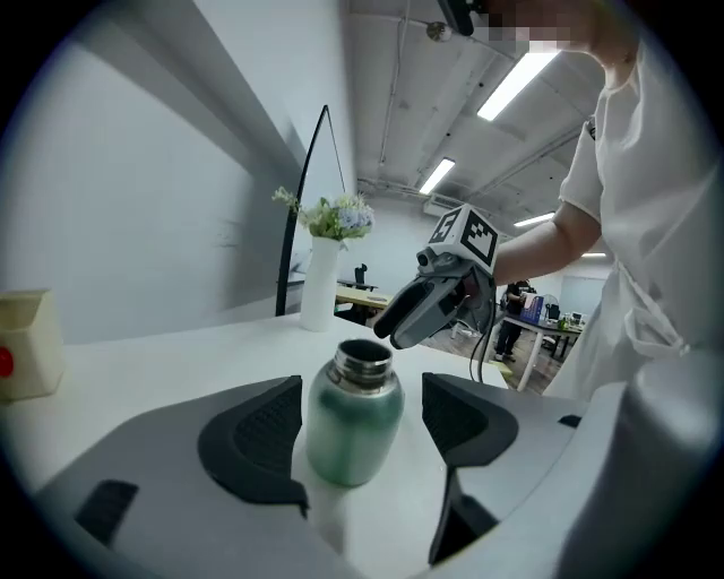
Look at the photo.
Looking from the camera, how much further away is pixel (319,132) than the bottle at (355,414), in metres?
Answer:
0.56
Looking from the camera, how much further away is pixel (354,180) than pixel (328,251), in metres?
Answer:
2.86
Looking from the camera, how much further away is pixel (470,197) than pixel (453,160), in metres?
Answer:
1.61
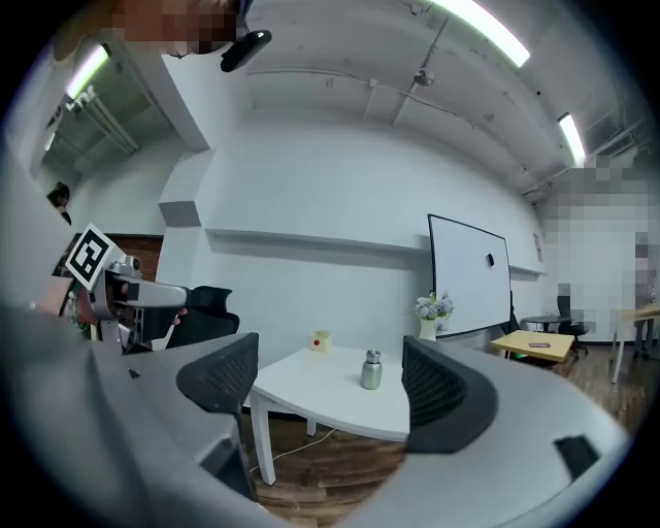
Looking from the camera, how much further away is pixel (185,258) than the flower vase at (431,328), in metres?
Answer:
0.24
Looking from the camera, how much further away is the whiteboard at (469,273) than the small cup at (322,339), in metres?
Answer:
0.18
